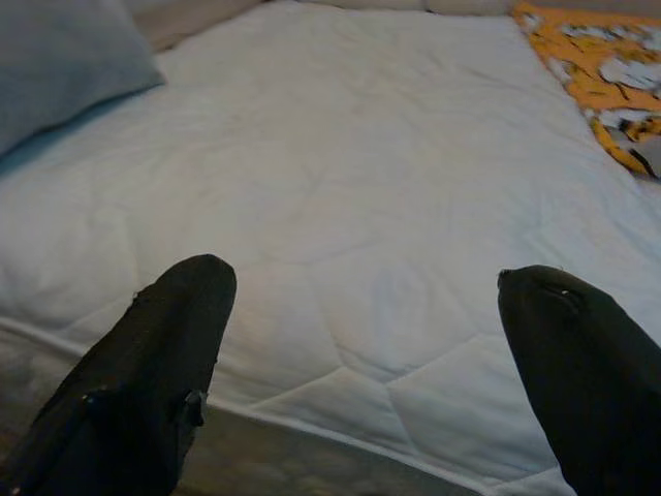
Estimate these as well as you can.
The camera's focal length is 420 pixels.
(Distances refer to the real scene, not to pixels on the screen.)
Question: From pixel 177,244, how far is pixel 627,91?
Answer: 29.9 inches

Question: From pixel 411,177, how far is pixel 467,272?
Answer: 6.2 inches

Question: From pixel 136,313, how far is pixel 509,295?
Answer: 3.1 inches

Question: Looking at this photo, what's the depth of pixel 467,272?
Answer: 15.2 inches

